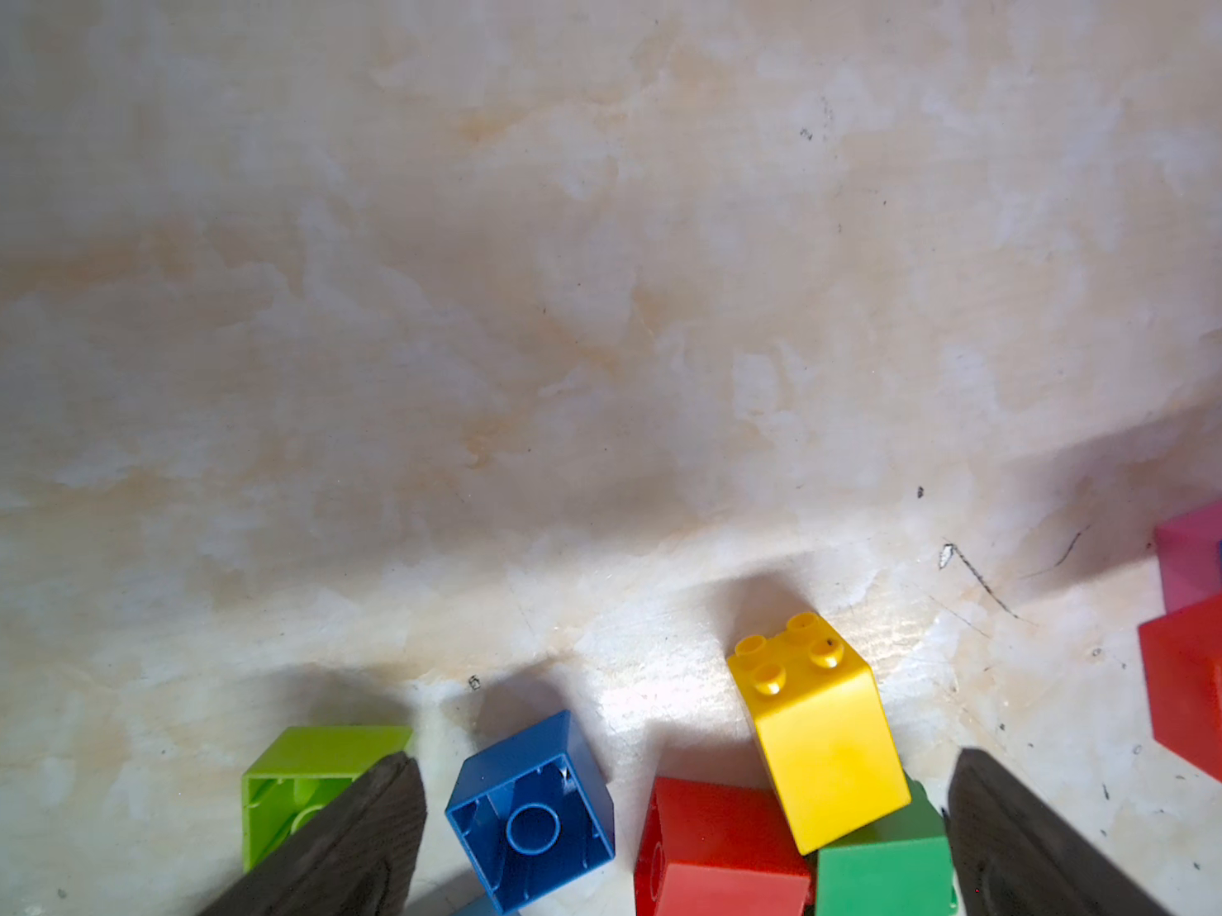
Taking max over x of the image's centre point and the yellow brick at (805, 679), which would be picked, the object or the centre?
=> the object
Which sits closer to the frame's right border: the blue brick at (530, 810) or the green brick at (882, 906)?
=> the green brick
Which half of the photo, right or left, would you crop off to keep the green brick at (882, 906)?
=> left
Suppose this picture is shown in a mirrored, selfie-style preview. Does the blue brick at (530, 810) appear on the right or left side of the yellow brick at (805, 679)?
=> right
